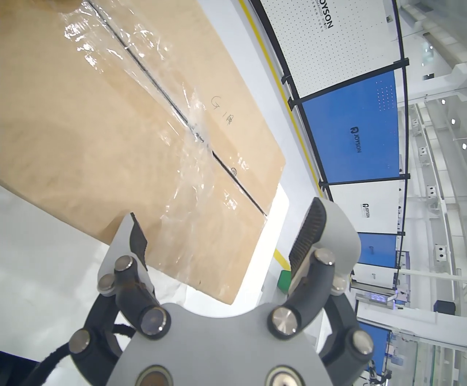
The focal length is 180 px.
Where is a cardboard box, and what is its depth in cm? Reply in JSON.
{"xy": [93, 145], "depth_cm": 11.0}
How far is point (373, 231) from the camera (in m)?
3.123
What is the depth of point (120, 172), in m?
0.121
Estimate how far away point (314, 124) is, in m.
2.300
